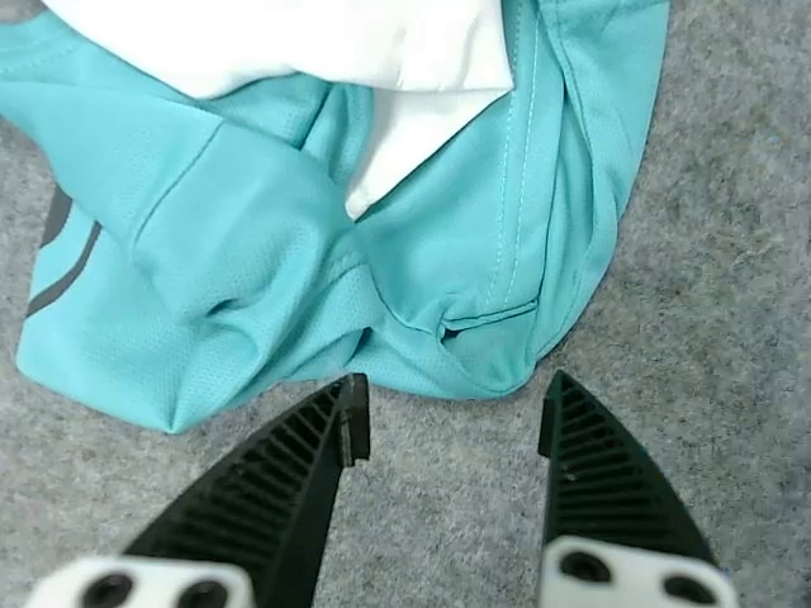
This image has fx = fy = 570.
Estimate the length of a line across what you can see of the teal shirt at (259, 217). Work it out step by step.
Physical span ≈ 17.7 cm
Edge pixels: (49, 223), (623, 208)
Span in the image = √((623 - 49)² + (223 - 208)²) = 574 px
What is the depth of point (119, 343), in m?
0.16
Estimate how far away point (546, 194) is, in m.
0.18
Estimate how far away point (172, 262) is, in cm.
14.8
